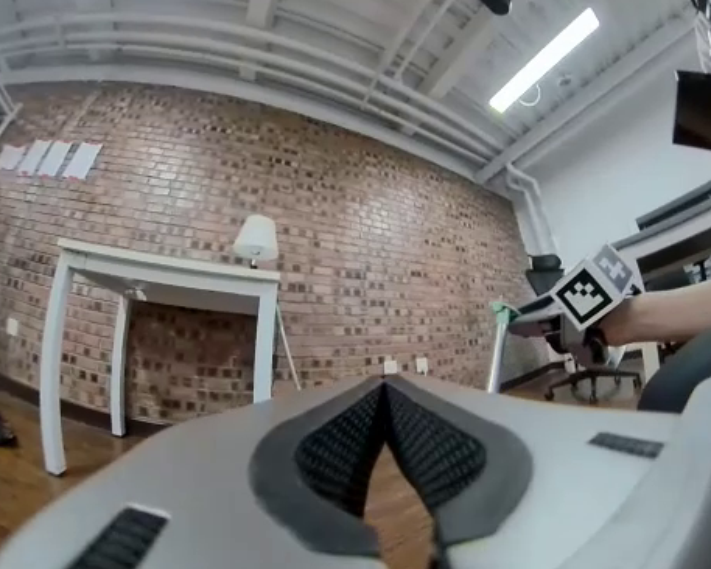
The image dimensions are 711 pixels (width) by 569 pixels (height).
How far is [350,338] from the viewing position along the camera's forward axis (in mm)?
1374

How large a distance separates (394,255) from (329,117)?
4.371 feet

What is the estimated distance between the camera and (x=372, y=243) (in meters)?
1.60

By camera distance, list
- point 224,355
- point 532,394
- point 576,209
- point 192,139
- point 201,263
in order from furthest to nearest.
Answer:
1. point 576,209
2. point 532,394
3. point 192,139
4. point 224,355
5. point 201,263

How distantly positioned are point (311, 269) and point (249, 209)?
0.53 meters

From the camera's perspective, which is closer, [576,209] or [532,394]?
[532,394]

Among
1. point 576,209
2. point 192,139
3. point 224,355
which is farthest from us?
point 576,209

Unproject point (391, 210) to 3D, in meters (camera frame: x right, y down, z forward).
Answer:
(0.278, -0.576, 1.752)

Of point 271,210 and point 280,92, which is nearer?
point 271,210

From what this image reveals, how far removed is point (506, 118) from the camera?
1989mm

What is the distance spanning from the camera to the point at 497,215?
2426 millimetres

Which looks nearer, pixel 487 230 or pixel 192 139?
pixel 192 139

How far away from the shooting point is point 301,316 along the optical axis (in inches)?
50.86

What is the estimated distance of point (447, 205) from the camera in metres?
2.06

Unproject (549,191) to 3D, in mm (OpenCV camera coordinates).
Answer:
(2295, -1054, 2119)

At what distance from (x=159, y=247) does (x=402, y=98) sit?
2.41 m

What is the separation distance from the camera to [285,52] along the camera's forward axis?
4.737ft

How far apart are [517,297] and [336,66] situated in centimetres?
291.8

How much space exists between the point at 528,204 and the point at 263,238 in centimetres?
287.9

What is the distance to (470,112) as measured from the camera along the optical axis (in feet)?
6.57

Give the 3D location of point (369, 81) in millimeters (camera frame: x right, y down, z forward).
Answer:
(106, -1916, 1749)

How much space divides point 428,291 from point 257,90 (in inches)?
84.45

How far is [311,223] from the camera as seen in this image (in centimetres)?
145.2
